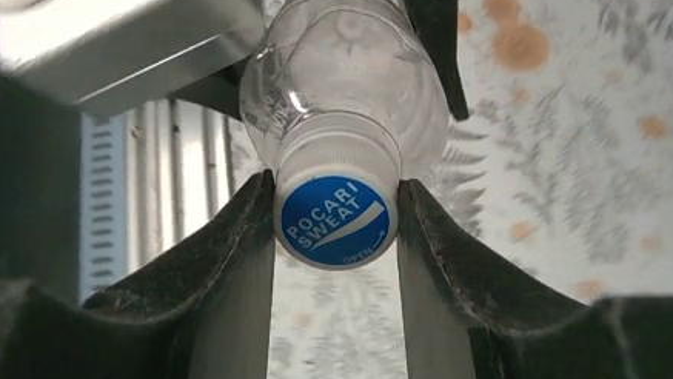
lens-to-white cap distance (centimetres) = 13.4
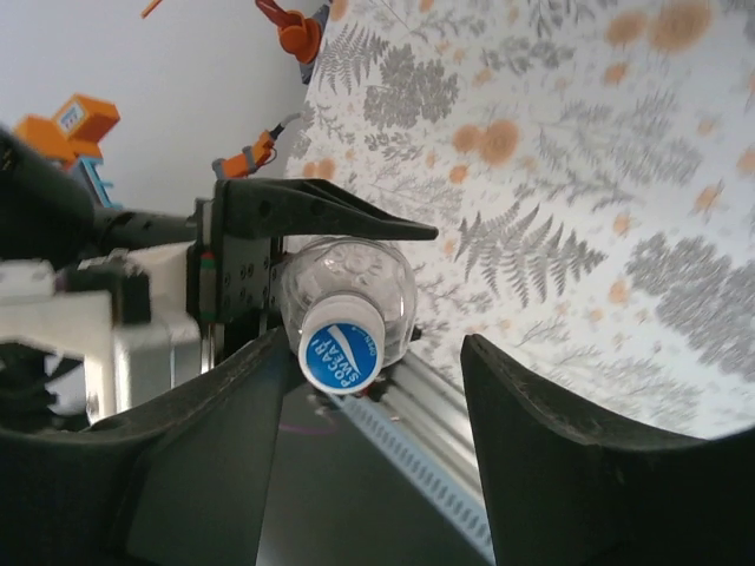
lens-to-white cap distance (centimetres) = 15.6
